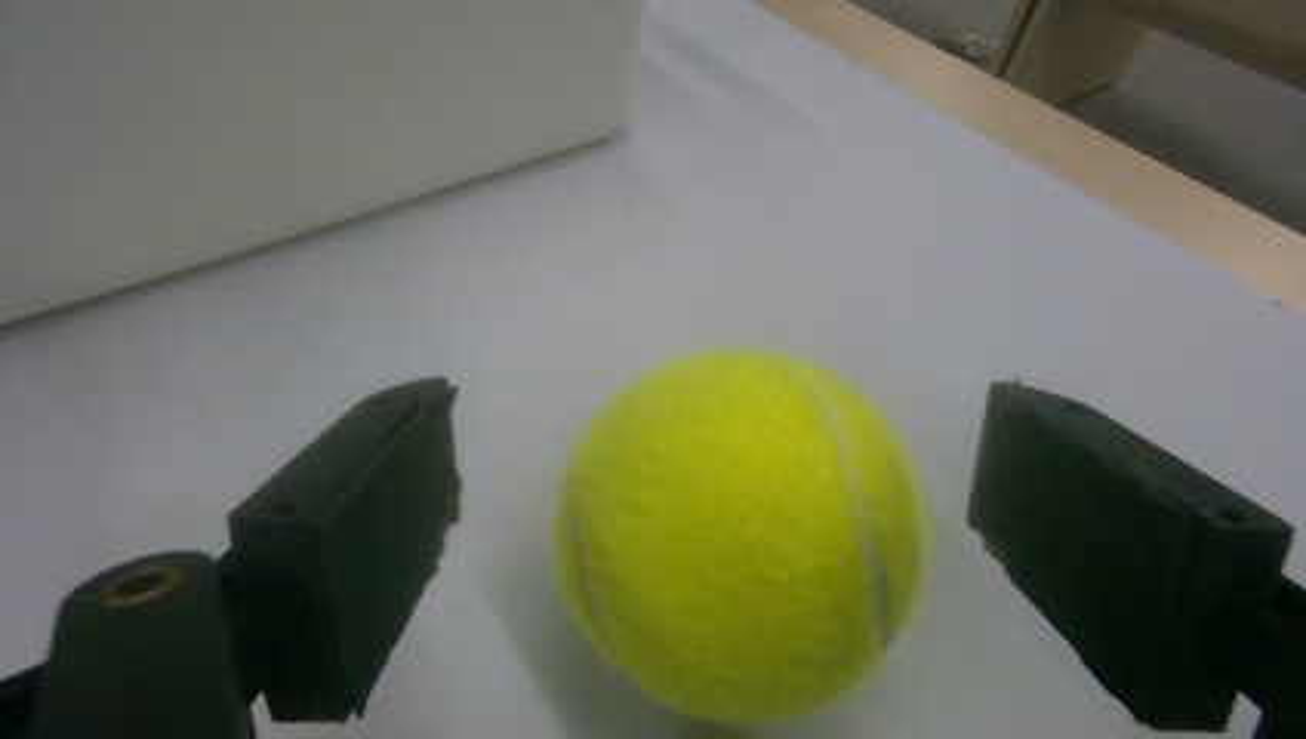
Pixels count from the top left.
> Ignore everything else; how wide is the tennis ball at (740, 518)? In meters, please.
around 0.060 m
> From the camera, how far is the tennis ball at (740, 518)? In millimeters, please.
around 97 mm
